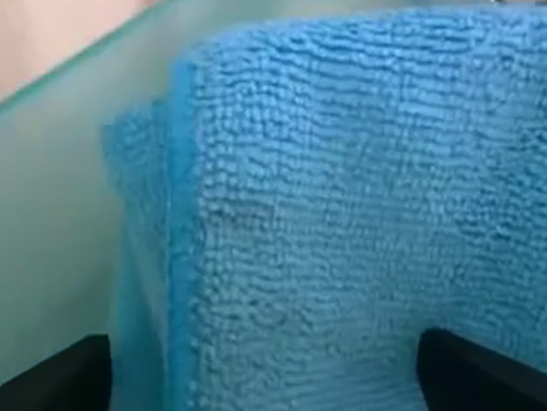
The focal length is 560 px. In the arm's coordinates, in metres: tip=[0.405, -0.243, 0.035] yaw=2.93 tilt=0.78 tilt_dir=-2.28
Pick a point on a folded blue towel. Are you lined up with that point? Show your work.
Folded blue towel: pixel (395, 273)
Going straight down, the gripper lands at: (262, 358)
Gap right in the image ≈ 0.014 m
Gap up in the image ≈ 0.013 m
Image right, in the arm's axes = (cos(yaw), sin(yaw)) = (cos(2.93), sin(2.93)) = (-0.978, 0.210)
Image up, in the arm's axes = (-sin(yaw), cos(yaw)) = (-0.210, -0.978)
Move = gap right · image right + gap up · image up = 0.014 · (-0.978, 0.210) + 0.013 · (-0.210, -0.978) = (-0.016, -0.010) m
Goal = tip + move = (0.405, -0.243) + (-0.016, -0.010) = (0.389, -0.253) m
Distance to move = √((-0.016)² + (-0.010)²) = 0.019 m
Lined up (within 0.02 m)? 0.019 < 0.02, so yes
